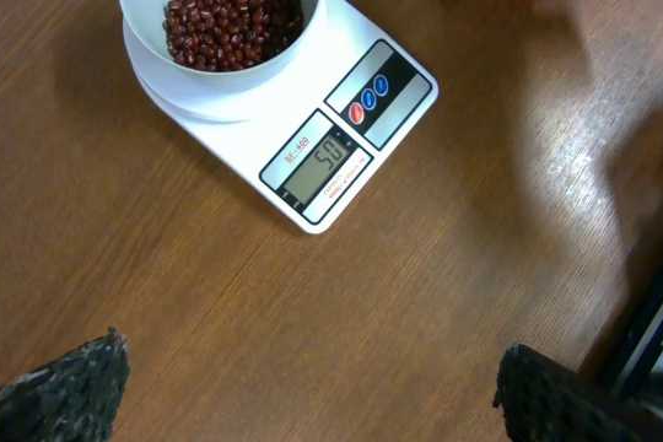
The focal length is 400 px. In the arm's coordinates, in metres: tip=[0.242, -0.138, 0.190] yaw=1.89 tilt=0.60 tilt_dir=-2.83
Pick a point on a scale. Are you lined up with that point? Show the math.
Scale: at (303, 133)
Where the gripper would land, going straight down: (316, 307)
Offset right in the picture ≈ -0.010 m
Offset up in the picture ≈ 0.125 m
Picture right, in the arm's axes = (cos(yaw), sin(yaw)) = (cos(1.89), sin(1.89)) = (-0.314, 0.949)
Picture up, in the arm's axes = (-sin(yaw), cos(yaw)) = (-0.949, -0.314)
Move = offset right * picture right + offset up * picture up = -0.010 * (-0.314, 0.949) + 0.125 * (-0.949, -0.314) = (-0.115, -0.049) m
Goal = tip + move = (0.242, -0.138) + (-0.115, -0.049) = (0.127, -0.187) m
Distance to move = sqrt((-0.115)^2 + (-0.049)^2) = 0.125 m
Lined up (within 0.02 m)? 0.125 >= 0.02, so no
